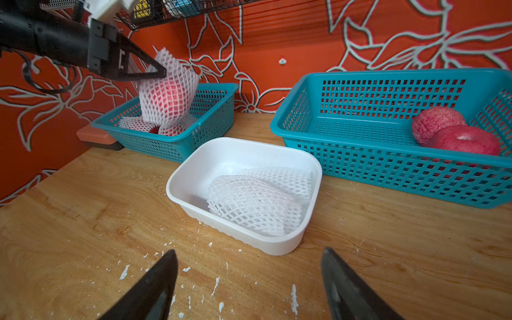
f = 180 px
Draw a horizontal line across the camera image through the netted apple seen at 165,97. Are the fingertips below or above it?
below
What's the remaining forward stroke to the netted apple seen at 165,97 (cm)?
30.0 cm
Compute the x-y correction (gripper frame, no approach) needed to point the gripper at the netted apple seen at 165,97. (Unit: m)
0.170 m to the left, 0.026 m up
